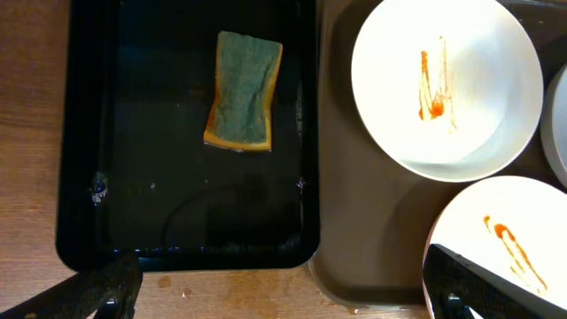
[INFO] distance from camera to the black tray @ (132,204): 24 centimeters.
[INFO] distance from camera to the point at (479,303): 7 centimeters.
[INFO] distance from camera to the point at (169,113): 25 centimeters.
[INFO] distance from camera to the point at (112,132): 24 centimeters.
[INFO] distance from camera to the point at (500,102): 28 centimeters.
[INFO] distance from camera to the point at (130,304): 9 centimeters.
